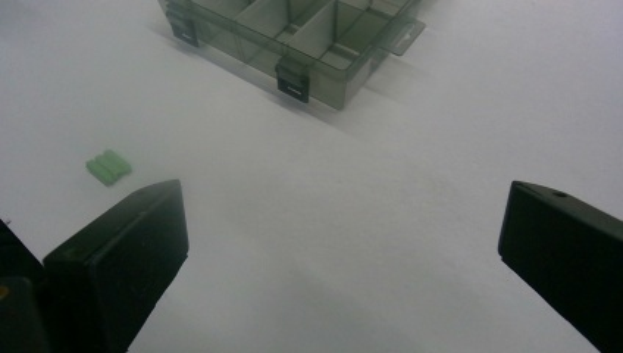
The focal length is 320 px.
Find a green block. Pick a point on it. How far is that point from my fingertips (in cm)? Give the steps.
Where the fingertips would meet: pixel (336, 194), depth ≈ 11.2 cm
Green block: pixel (110, 165), depth ≈ 22.4 cm
Forward = object depth − fingertip depth = 22.4 − 11.2 = 11.2 cm
Right of the fingertips ≈ -15.0 cm
Down from the fingertips ≈ -1.4 cm
Straight-line distance = √(forward² + right² + down²) = √(11.2² + (-15.0)² + (-1.4)²) = 18.8 cm
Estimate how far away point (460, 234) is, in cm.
19.5
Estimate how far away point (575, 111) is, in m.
0.24
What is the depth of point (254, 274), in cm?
18.7
